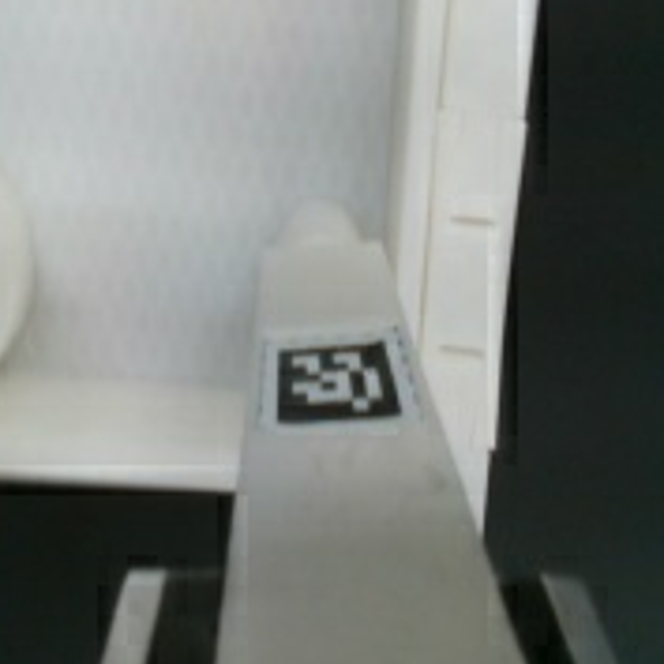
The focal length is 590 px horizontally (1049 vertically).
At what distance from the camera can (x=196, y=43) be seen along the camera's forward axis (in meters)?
0.165

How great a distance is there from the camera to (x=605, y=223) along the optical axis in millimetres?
181

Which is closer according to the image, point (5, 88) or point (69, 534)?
point (5, 88)

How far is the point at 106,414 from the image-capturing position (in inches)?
6.60

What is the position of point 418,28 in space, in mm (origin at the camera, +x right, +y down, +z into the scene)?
(21, -41, 142)

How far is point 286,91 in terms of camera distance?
6.64 inches

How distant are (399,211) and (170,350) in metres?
0.076

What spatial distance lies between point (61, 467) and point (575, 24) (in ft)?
0.518

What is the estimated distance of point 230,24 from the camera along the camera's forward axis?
165 mm

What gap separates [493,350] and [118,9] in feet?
0.378

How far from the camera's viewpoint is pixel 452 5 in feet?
0.463

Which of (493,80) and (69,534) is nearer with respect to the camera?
(493,80)

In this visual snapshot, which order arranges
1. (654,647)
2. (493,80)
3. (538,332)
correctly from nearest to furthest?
(493,80)
(538,332)
(654,647)

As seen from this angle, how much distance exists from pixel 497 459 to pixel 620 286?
48mm

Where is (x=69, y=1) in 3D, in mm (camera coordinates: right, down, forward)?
(-73, -52, 162)

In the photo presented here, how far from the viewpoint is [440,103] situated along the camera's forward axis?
14.5 cm

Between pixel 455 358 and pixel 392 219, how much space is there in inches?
1.09

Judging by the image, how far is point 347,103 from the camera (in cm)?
17.0

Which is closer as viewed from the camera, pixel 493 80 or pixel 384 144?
pixel 493 80

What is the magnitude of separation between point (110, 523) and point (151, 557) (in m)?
0.015

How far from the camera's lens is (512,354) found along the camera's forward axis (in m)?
0.187

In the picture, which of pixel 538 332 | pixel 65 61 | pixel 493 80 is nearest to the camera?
pixel 493 80

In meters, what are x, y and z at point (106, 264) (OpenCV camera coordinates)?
(-0.068, -0.011, 0.176)
